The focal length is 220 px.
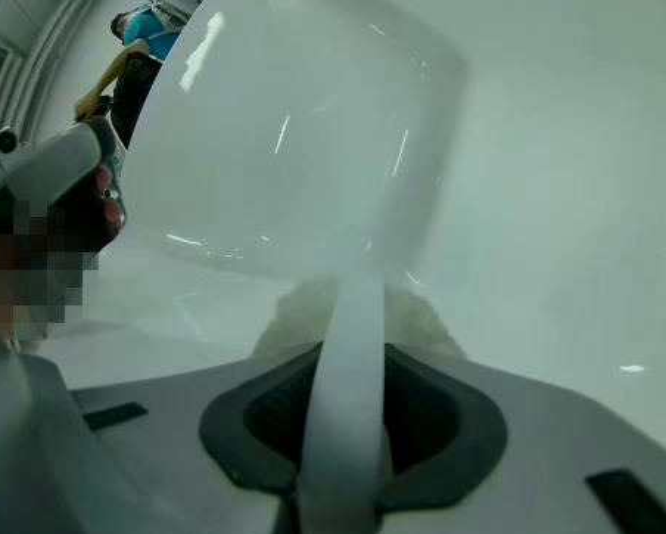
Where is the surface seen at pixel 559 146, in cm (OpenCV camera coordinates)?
(29.2, -14.8, 17.5)

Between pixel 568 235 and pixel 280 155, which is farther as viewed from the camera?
pixel 280 155

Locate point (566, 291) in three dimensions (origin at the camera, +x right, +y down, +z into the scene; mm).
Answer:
(265, 39, 178)

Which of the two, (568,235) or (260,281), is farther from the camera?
(260,281)

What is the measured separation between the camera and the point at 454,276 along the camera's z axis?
0.292m

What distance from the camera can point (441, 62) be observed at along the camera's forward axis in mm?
271

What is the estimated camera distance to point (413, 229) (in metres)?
0.340

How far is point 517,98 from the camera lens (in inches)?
8.18

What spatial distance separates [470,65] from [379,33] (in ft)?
0.583

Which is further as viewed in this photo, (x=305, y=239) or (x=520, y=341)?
(x=305, y=239)

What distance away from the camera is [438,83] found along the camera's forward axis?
28.8cm

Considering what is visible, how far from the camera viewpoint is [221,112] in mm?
286

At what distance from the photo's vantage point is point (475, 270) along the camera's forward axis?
0.268m

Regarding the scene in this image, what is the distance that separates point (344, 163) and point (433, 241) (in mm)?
194

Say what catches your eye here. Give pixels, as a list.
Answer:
- cloth [286, 320]

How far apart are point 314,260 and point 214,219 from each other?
17.6cm

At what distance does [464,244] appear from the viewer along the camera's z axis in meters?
0.281

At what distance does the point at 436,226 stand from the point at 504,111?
21.6cm
